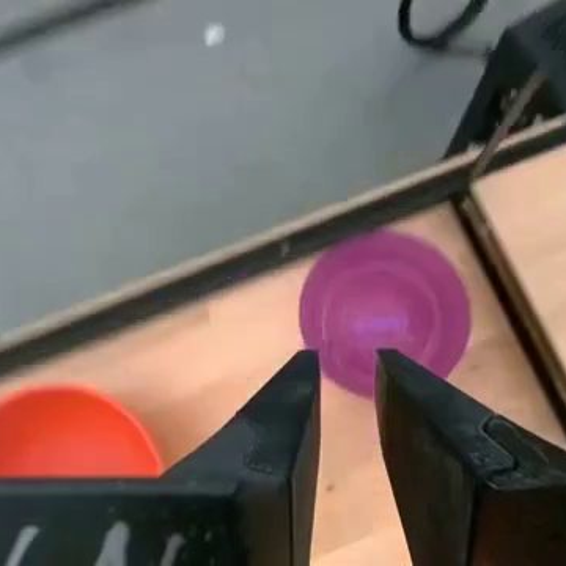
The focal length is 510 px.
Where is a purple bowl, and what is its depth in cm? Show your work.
Location: (382, 293)
Opposite edges: (303, 330), (463, 292)
Size in pixels = sqrt((463 - 303)^2 + (330 - 292)^2) = 164 px
Actual size: about 12.4 cm
Depth = focal length * actual size / size in pixels = 510 * 12.4 / 164 = 38.6 cm
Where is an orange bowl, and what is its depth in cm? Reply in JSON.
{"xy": [57, 433], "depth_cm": 33.3}
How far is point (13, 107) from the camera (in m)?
1.377
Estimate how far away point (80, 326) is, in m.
0.380
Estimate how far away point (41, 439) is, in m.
0.333
